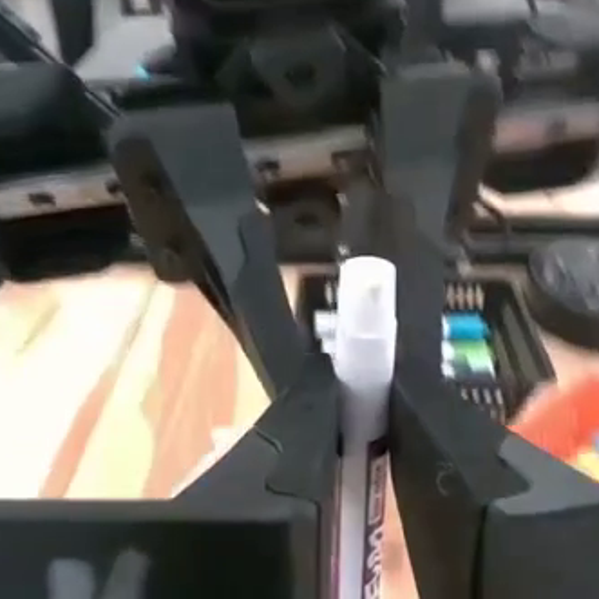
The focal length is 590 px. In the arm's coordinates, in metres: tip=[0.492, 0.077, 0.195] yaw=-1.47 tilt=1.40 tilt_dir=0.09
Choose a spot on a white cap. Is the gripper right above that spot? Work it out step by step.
White cap: at (361, 324)
Going straight down, the gripper lands: below the image
Error right in the image ≈ -0.002 m
Error up in the image ≈ -0.010 m (as if seen from straight overhead; perspective puts the point's pixel above the landing spot)
Image right, in the arm's axes = (cos(yaw), sin(yaw)) = (cos(-1.47), sin(-1.47)) = (0.101, -0.995)
Image up, in the arm's axes = (-sin(yaw), cos(yaw)) = (0.995, 0.101)
Move = error right * image right + error up * image up = -0.002 * (0.101, -0.995) + (-0.010) * (0.995, 0.101) = (-0.010, 0.001) m
Goal = tip + move = (0.492, 0.077) + (-0.010, 0.001) = (0.482, 0.078) m
Distance to move = sqrt((-0.010)^2 + 0.001^2) = 0.010 m
Lined up (within 0.02 m)? 0.010 < 0.02, so yes
